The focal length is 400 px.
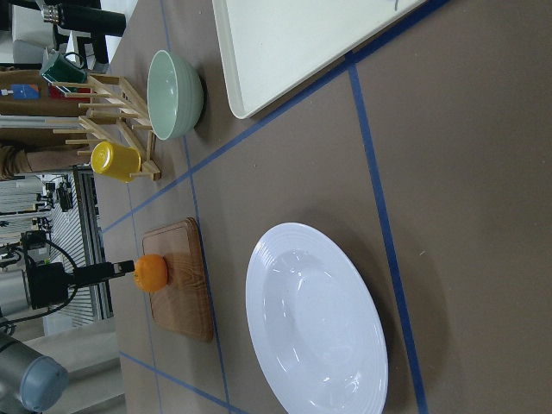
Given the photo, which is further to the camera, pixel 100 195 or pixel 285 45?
pixel 100 195

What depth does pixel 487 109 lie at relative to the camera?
0.27 meters

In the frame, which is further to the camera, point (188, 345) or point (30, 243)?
point (188, 345)

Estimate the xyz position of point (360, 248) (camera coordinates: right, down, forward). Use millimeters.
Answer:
(80, 41, 382)

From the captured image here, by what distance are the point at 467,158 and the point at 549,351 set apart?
13.7 centimetres

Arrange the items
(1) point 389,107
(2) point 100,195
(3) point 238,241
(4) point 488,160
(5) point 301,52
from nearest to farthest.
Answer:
(4) point 488,160 → (1) point 389,107 → (5) point 301,52 → (3) point 238,241 → (2) point 100,195

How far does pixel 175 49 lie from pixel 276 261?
45.2cm

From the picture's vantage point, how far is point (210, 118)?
24.10 inches

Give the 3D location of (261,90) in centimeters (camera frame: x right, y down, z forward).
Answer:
(-1.8, -14.1, 48.6)

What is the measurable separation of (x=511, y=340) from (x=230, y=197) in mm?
400

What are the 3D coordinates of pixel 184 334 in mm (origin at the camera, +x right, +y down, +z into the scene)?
(-174, 244, 753)

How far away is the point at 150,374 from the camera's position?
101.0 cm

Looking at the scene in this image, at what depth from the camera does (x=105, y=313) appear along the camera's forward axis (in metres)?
1.80

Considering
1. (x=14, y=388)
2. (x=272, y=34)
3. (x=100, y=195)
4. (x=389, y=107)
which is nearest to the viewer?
(x=389, y=107)

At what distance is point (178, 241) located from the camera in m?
0.73

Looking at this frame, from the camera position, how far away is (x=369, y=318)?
13.11 inches

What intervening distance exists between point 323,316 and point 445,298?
145 millimetres

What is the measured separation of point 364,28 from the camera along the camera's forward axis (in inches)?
13.65

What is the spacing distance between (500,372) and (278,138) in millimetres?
318

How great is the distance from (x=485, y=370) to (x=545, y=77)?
20.5 centimetres

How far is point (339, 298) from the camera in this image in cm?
40.1

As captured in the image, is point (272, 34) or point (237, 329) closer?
point (272, 34)

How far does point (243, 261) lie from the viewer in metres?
0.57
